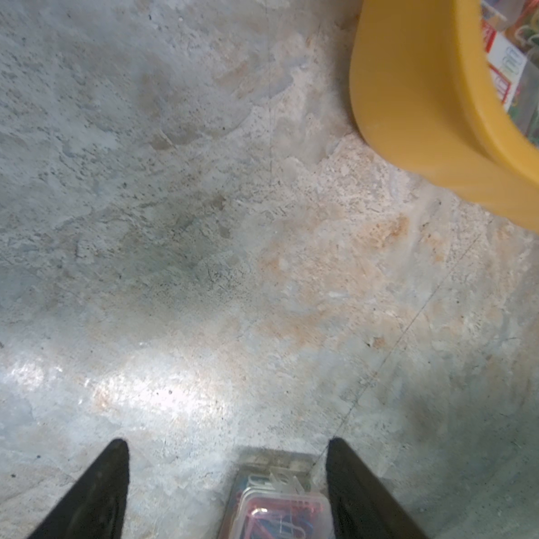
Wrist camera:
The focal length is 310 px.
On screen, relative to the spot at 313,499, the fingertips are higher.
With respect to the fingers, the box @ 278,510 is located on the right.
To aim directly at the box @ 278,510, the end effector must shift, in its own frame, down.
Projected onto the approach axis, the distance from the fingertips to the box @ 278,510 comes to 1.2 inches.
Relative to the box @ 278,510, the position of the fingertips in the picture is higher.
